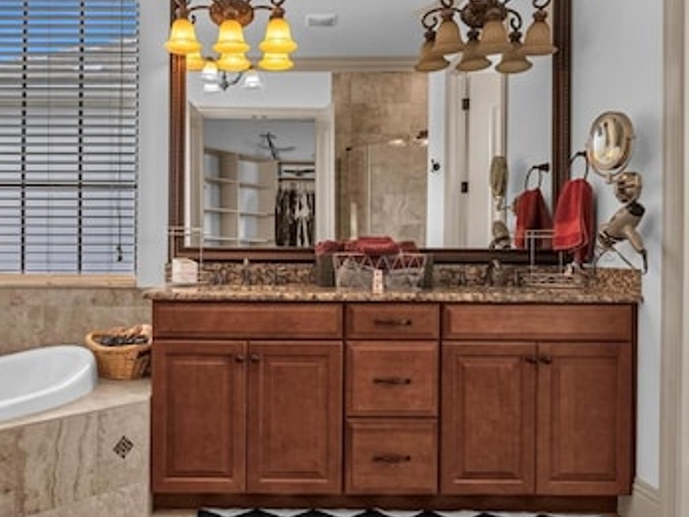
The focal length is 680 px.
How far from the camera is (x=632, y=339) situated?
281 cm

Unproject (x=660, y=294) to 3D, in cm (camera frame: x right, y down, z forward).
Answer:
(112, 13, 266)

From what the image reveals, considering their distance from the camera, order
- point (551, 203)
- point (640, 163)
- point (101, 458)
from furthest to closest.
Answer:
point (551, 203) > point (640, 163) > point (101, 458)

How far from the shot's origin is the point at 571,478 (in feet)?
9.18

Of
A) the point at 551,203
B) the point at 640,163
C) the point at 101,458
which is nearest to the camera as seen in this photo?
the point at 101,458

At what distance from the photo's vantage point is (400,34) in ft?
10.4

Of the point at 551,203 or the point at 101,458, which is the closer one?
the point at 101,458

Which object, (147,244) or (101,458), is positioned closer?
(101,458)

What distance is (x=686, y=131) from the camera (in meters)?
2.54

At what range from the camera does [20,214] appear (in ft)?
9.85

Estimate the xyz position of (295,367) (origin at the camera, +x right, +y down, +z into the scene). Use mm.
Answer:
(-194, 420, 2641)

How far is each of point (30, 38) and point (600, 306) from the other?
2.71 meters

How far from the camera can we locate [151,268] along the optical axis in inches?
121

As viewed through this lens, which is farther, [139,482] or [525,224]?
[525,224]

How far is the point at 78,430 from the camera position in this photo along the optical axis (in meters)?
2.23

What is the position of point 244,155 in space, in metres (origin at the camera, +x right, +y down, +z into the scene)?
(-0.46, -0.46, 3.05)

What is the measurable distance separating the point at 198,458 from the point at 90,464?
1.51ft

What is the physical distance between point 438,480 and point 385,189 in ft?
4.13

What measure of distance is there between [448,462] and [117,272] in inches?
64.9

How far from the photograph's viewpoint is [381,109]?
3.15 m

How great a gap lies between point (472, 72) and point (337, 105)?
2.07 feet

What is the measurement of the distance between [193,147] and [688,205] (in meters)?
1.95

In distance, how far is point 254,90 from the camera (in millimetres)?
3051
